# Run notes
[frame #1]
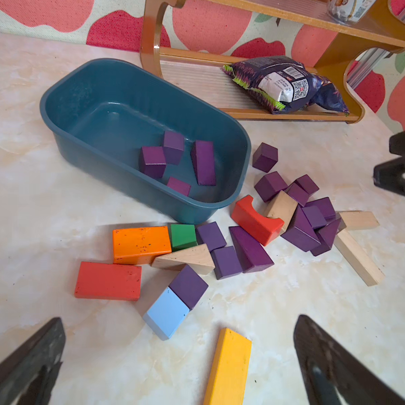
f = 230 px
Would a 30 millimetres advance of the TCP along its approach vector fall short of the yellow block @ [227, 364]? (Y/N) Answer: Y
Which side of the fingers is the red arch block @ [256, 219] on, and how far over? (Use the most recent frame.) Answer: 99 millimetres to the right
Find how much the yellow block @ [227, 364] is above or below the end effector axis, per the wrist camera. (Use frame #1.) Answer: 135 millimetres down
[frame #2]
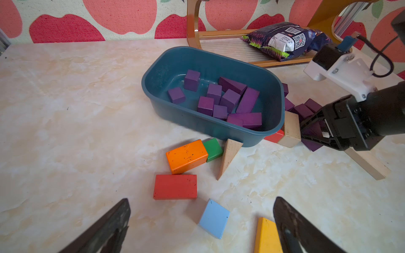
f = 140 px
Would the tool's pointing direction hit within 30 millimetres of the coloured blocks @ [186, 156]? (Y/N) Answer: N
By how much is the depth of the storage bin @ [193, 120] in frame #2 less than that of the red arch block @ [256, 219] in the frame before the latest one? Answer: 46 millimetres
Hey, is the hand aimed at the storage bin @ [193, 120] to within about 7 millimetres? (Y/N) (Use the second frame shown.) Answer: N
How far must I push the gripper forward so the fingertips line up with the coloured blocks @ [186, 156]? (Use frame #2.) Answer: 106 millimetres
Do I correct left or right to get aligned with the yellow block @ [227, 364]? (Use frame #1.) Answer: right
